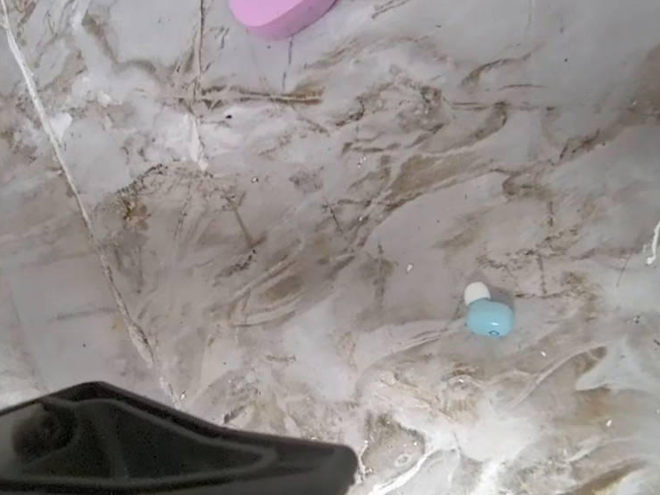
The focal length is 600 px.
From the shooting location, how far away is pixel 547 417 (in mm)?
268

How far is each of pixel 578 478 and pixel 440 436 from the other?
6.6 centimetres

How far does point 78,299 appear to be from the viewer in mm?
391

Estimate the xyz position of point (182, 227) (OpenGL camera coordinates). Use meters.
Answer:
(-0.088, 0.009, -0.364)

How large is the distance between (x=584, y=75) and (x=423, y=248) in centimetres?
10.2

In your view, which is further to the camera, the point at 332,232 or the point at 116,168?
the point at 116,168

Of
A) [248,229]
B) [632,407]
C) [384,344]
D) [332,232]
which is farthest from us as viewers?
[248,229]

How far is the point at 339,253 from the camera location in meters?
0.322

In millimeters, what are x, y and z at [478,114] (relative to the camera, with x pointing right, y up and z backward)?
(72, 58, -302)

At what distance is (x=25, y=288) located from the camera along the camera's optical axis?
1.347ft

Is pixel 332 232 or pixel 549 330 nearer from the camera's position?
pixel 549 330

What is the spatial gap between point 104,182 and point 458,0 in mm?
234

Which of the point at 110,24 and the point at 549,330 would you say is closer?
the point at 549,330

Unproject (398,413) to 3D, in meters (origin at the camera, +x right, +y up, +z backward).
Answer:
(0.035, -0.081, -0.297)

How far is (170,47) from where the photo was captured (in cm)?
38.3

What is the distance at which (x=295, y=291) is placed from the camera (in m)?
0.329

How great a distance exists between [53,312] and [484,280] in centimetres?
28.3

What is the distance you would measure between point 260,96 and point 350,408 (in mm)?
171

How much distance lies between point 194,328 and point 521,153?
0.660ft

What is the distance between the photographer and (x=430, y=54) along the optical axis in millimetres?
316

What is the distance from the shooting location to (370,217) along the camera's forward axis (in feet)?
1.039

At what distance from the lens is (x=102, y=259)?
0.387 meters

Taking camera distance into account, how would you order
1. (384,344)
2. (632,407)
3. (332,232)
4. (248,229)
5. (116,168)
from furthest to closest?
(116,168), (248,229), (332,232), (384,344), (632,407)
